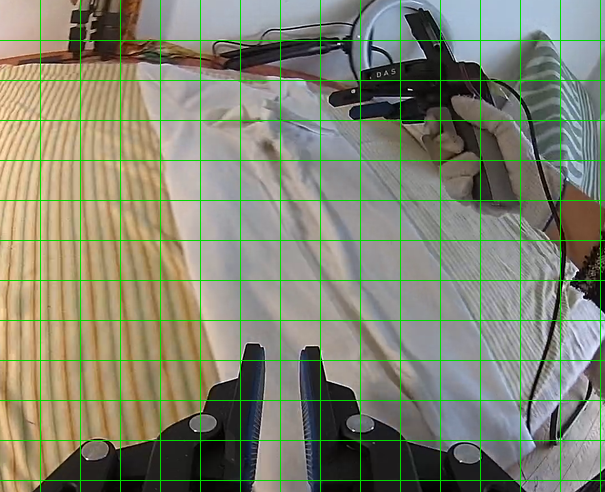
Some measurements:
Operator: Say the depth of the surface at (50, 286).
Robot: 16.0 cm
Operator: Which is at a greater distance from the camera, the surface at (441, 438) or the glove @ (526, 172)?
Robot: The glove @ (526, 172)
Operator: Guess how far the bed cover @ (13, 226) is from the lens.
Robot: 17.3 cm
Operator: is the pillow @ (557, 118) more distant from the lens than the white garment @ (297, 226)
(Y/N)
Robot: Y
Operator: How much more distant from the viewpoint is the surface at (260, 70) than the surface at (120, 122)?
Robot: 24.0 cm
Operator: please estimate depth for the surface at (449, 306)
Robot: 27.1 cm
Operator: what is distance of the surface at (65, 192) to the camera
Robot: 20.9 cm
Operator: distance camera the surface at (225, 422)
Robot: 7.7 cm
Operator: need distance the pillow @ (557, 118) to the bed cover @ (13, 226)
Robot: 108.4 cm
